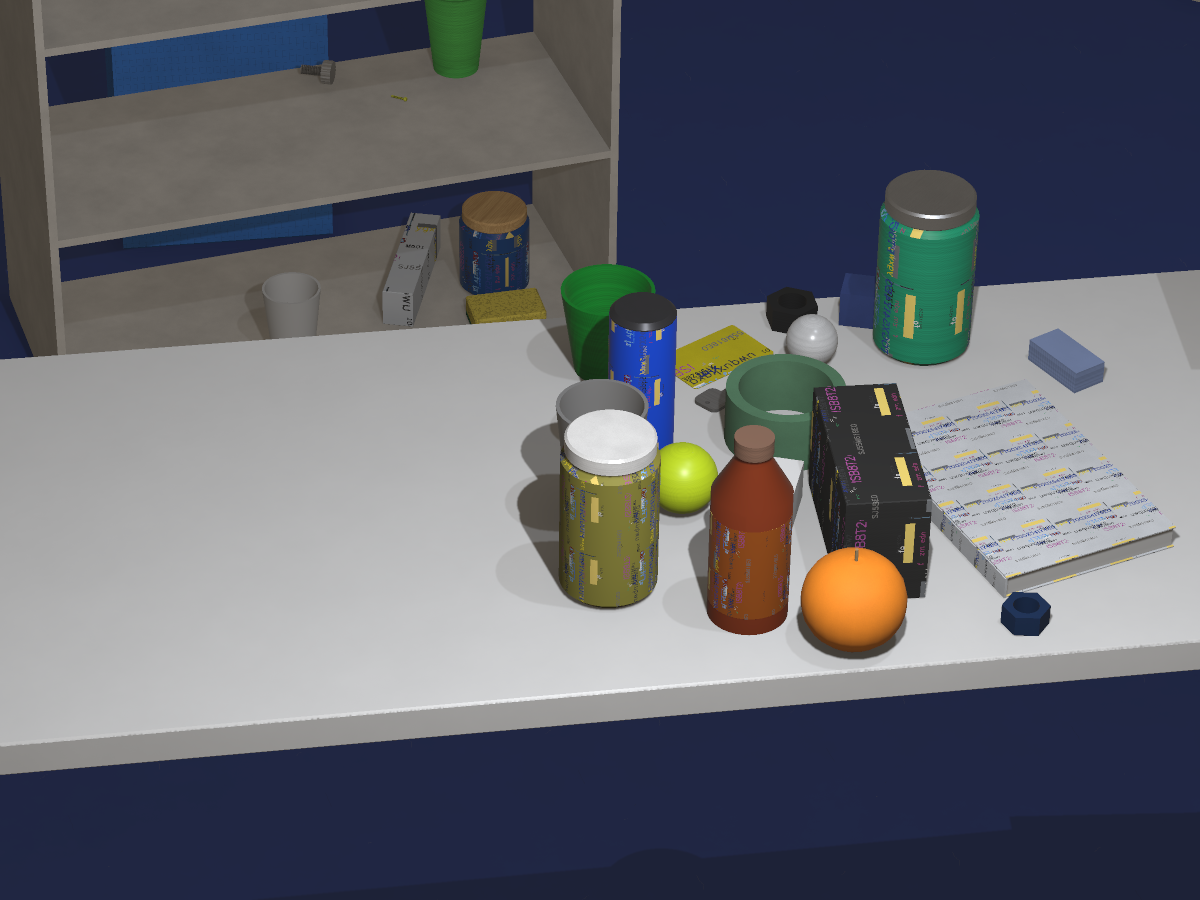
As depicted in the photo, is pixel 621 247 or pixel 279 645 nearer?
pixel 279 645

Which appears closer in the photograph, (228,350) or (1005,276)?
(228,350)

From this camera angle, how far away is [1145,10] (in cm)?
581.1

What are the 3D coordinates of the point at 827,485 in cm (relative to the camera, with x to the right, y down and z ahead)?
(17.5, 2.7, 323.6)

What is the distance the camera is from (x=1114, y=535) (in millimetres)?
3249

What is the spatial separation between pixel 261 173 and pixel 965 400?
5.612 feet

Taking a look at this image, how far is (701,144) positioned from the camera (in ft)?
18.058

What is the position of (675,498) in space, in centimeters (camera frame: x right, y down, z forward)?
(5.8, 3.8, 326.5)

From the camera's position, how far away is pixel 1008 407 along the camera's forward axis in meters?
3.388

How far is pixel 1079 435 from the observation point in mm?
3358

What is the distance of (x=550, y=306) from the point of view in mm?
5169

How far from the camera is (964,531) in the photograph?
3251 mm

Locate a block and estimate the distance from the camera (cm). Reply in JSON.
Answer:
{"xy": [1066, 360], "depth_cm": 344.4}

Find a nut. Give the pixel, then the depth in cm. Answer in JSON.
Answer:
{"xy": [1025, 613], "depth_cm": 317.1}

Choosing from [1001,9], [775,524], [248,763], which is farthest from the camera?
[1001,9]

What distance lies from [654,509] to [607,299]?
34.5 cm

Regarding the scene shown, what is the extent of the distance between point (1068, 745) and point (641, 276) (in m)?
1.253

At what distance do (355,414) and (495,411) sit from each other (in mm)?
113

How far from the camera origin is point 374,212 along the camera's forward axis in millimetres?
5357
